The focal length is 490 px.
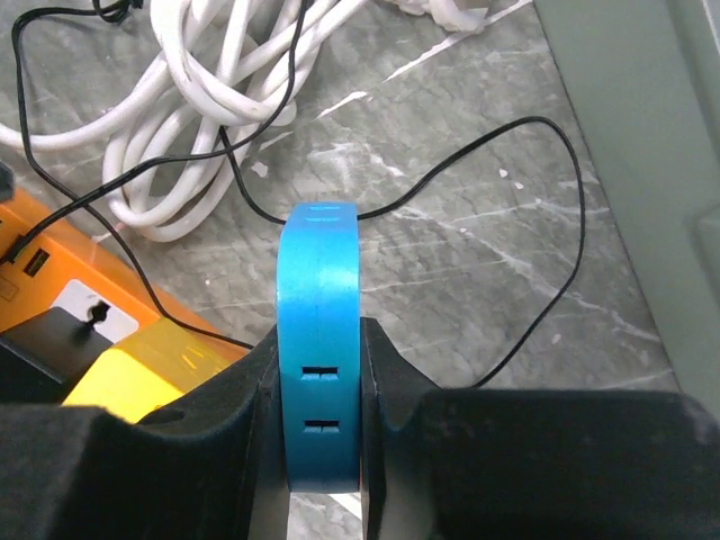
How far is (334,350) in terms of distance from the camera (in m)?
0.10

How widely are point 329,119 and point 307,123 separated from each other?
0.035 feet

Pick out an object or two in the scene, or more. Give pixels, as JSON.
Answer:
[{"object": "thin black wire", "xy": [583, 225]}]

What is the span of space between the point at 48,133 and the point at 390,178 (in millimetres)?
162

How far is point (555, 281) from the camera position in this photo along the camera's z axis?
10.30 inches

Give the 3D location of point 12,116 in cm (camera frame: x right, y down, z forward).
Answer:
(-15.9, -7.0, 21.8)

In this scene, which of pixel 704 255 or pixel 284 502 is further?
pixel 704 255

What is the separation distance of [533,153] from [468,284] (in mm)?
75

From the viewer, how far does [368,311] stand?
9.84 inches

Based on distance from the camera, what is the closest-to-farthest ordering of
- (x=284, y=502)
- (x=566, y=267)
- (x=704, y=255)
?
1. (x=284, y=502)
2. (x=704, y=255)
3. (x=566, y=267)

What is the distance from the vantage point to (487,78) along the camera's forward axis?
0.803ft

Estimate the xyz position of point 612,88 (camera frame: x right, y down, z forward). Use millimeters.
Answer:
(107, -77, 208)

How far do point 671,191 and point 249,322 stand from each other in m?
0.20

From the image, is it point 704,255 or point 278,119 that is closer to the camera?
point 704,255

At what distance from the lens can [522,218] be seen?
255 mm

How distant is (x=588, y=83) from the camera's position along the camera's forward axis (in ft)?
0.74

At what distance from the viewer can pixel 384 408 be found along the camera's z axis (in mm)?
78

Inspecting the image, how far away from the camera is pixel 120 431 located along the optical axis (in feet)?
0.13
